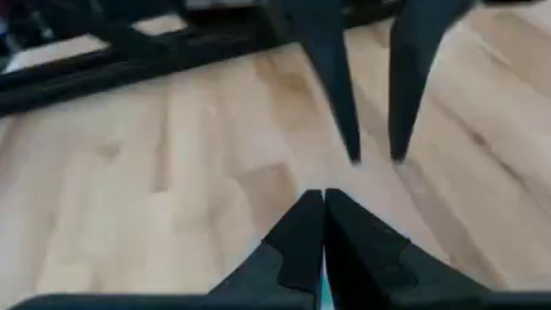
<question>Which is farther away in this picture, pixel [260, 266] or pixel [290, 188]?</question>
<answer>It's pixel [290, 188].</answer>
<question>distance camera pixel [428, 15]</question>
<answer>I'd say 17 centimeters.</answer>
<question>What depth does the camera see pixel [424, 158] at?</question>
<answer>29 centimeters, roughly.</answer>
<question>Would pixel [474, 44] be farther from the viewpoint than pixel [525, 74]? Write 1 for yes and 0 for no.</question>
<answer>1</answer>
<question>Please tell me the depth of pixel [541, 20] as seen from the camera.</question>
<answer>42 centimeters or so.</answer>
<question>What is the direct line distance between pixel [525, 74] and pixel [424, 158]?</question>
<answer>Somewhere around 14 centimeters.</answer>
